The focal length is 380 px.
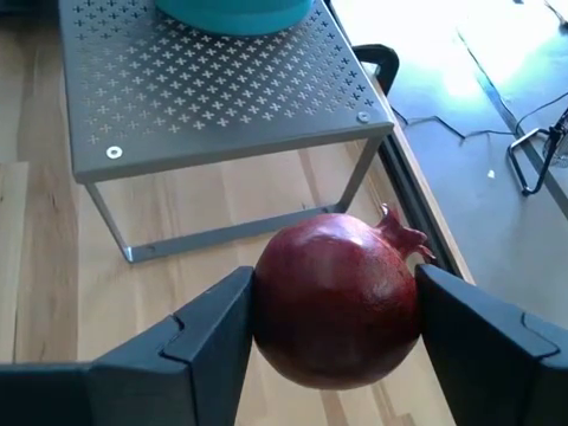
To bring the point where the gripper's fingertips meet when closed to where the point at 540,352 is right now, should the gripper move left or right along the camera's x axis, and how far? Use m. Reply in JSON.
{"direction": "right", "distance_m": 0.024}

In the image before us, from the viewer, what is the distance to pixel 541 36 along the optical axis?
225.2 cm

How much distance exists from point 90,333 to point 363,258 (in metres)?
0.292

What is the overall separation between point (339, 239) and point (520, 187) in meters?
1.819

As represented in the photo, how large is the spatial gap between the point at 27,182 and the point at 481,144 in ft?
5.825

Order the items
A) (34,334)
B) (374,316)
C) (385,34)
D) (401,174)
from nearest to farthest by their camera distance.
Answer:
(374,316), (34,334), (401,174), (385,34)

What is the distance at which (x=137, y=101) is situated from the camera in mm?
260

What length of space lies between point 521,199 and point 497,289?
0.463 m

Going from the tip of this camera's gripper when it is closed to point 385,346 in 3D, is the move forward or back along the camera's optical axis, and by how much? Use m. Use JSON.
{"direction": "back", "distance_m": 0.020}

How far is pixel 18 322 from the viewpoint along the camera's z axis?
1.012 ft

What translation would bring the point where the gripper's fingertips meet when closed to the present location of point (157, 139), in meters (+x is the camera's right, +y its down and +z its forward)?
(-0.096, -0.065, 0.138)

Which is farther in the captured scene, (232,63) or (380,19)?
(380,19)

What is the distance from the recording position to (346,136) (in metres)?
0.279

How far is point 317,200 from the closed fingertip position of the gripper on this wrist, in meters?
0.299

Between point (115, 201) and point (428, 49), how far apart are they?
2078 mm

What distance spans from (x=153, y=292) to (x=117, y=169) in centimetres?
13.7

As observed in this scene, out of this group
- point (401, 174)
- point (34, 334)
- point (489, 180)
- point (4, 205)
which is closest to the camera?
point (34, 334)

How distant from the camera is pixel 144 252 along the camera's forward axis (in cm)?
34.8

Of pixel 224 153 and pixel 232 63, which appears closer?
pixel 224 153

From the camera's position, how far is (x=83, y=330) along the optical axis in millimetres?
311

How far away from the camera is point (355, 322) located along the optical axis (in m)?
0.087

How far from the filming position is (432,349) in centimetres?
9.1

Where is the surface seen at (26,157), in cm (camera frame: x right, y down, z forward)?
(-24.9, -5.3, 38.3)

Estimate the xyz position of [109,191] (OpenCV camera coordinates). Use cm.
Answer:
(-16.7, -2.1, 37.7)

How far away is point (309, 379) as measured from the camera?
0.305 ft

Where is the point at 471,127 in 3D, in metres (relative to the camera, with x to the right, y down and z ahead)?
(0.882, -0.403, 1.750)

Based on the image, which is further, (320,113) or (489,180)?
(489,180)
